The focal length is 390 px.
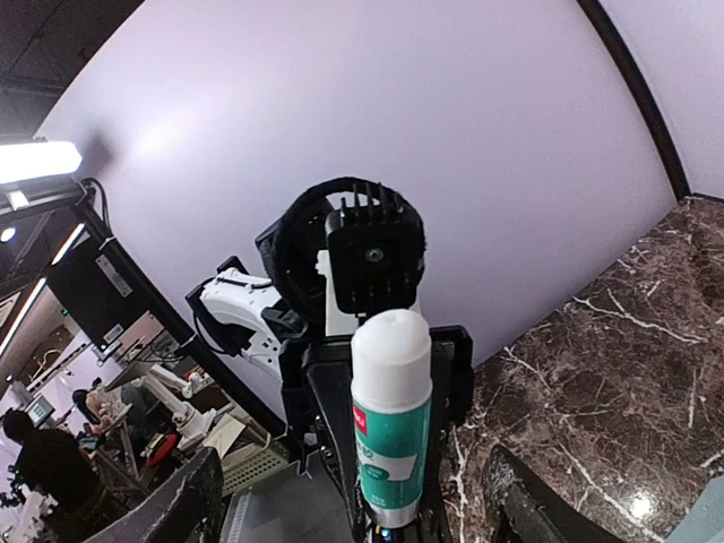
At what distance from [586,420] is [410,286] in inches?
16.92

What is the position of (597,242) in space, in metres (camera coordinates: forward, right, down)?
(0.647, 0.477, -0.057)

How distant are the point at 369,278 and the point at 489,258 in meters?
0.556

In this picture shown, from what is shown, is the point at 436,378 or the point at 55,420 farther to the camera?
the point at 55,420

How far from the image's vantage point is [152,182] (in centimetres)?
63.0

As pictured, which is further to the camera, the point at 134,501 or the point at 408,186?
the point at 134,501

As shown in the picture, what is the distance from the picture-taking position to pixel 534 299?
68.1 centimetres

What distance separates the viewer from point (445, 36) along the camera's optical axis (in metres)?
0.555

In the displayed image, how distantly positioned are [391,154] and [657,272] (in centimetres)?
50.0

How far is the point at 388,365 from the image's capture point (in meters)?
0.096

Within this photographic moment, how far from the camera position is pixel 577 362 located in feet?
1.684

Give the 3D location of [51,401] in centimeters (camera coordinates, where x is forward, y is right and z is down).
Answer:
(251.6, -257.9, 110.7)

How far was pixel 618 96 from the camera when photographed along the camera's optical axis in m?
0.574

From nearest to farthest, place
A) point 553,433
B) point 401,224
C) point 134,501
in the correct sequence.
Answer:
point 401,224, point 553,433, point 134,501

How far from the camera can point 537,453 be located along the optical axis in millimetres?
436

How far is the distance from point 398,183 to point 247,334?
34.0cm

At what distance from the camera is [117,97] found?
579 mm

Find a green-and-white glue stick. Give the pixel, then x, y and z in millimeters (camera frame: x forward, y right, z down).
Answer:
(390, 434), at (102, 11, 46)
